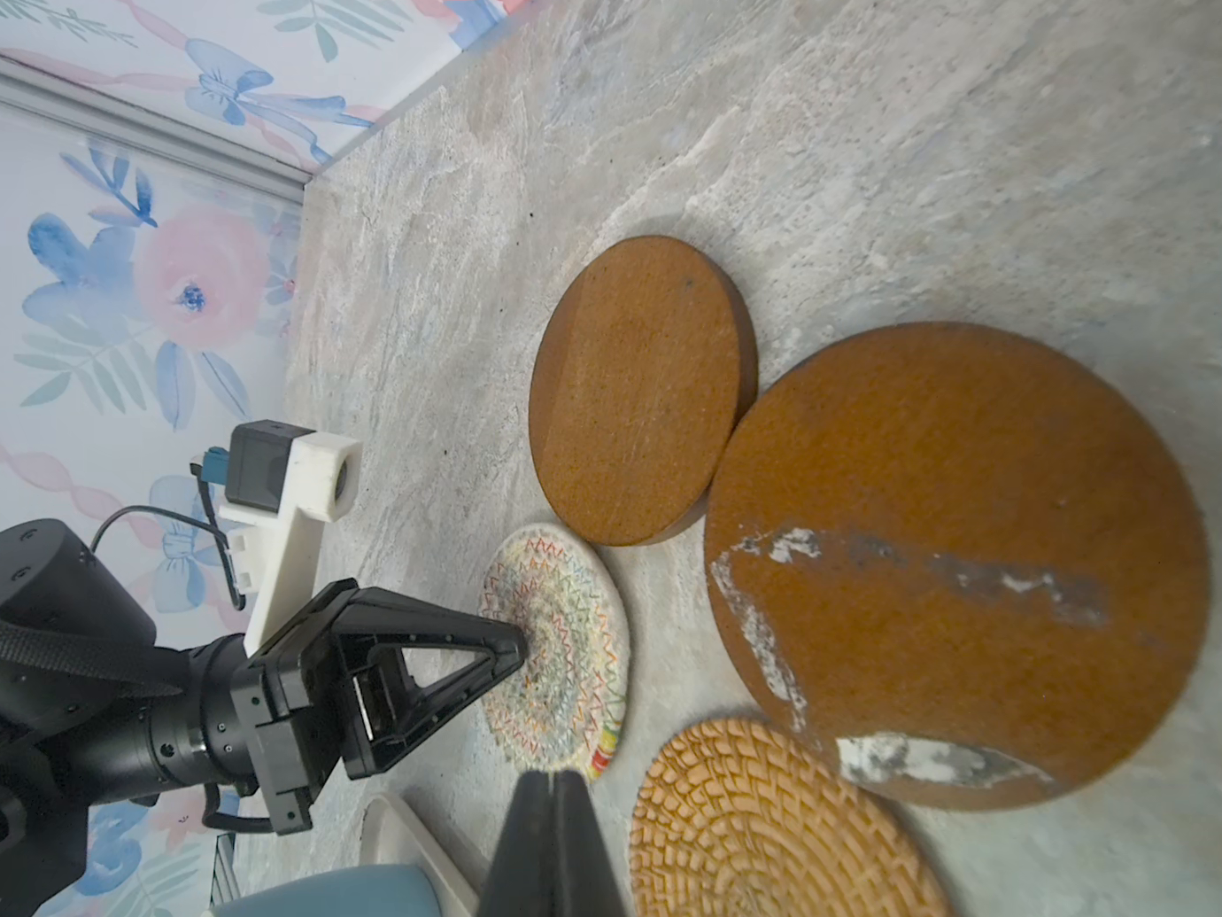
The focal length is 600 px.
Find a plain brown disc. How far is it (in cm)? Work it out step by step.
Pixel: (957, 544)
Endpoints: (809, 745), (1104, 383)
Size in the image = √((1104 − 809)² + (745 − 383)²) = 467 px
Physical size ≈ 10.3 cm
Depth = focal length × physical size / size in the image = 600 × 10.3 / 467 = 13.2 cm
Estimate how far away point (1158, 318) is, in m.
0.12
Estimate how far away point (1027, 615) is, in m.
0.13
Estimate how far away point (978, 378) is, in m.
0.14
